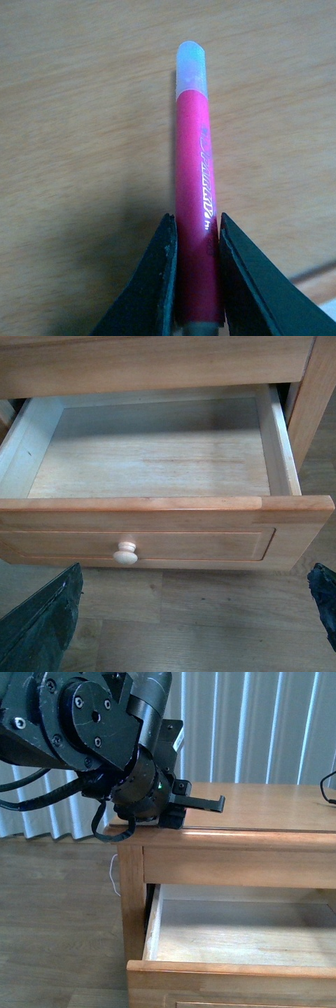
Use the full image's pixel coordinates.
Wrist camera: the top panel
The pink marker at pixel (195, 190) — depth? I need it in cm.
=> 10 centimetres
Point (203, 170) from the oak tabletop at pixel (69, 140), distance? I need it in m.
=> 0.08 metres
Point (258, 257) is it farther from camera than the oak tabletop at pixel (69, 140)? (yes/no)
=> No
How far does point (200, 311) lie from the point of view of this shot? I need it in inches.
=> 3 inches
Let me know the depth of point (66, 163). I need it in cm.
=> 14 centimetres
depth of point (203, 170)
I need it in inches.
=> 4 inches
